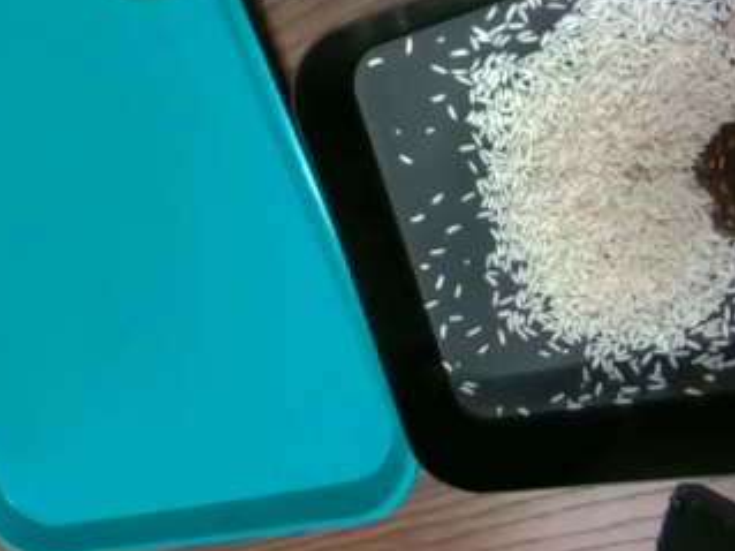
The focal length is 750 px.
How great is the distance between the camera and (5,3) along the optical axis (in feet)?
1.09

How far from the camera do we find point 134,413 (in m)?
0.40

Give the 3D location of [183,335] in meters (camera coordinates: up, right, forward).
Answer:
(-0.030, -0.092, 0.367)

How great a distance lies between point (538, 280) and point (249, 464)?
7.02 inches

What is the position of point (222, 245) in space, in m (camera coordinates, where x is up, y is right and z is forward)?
(0.014, -0.068, 0.343)

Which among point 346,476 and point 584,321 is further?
point 346,476

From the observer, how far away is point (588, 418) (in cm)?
31.9

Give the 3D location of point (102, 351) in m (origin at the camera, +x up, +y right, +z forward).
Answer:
(-0.040, -0.141, 0.387)

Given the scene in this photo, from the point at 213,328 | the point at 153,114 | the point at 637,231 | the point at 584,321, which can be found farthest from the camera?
the point at 213,328

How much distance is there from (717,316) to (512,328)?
0.245 feet

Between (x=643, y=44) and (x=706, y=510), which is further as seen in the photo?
(x=643, y=44)

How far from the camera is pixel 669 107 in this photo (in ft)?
0.87

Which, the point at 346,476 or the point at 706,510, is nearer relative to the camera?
the point at 706,510

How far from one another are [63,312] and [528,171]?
25.0cm

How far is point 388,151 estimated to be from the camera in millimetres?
304

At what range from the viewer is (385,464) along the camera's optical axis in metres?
0.36

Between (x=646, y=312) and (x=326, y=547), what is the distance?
0.671 ft

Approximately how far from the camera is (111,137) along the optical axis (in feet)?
1.11

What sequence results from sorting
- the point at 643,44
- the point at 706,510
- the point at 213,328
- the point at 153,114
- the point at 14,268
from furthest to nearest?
the point at 14,268, the point at 213,328, the point at 153,114, the point at 643,44, the point at 706,510

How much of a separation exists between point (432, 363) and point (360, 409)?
45mm

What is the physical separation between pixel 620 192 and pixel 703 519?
0.21 meters

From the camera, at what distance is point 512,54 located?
0.28 m

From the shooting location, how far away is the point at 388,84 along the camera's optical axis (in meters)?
0.29
